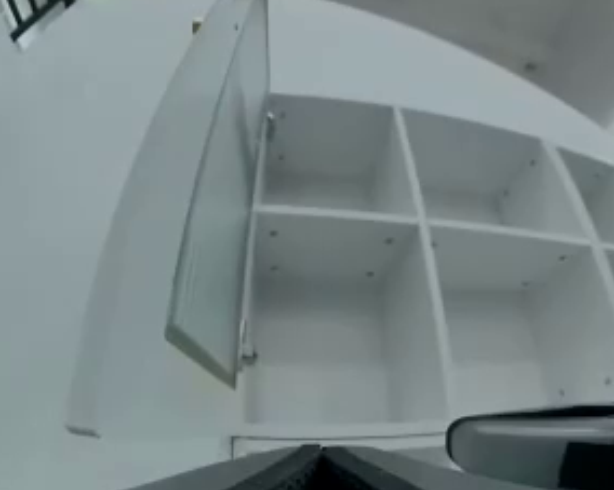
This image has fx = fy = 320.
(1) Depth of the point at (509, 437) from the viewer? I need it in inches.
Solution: 4 inches
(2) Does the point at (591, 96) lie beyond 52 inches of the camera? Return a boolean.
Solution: true
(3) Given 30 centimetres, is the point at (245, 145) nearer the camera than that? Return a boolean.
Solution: false
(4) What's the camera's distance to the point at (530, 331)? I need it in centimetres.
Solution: 68 centimetres
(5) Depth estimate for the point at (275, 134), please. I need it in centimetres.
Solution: 74 centimetres
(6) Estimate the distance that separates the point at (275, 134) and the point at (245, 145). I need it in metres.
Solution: 0.38 metres
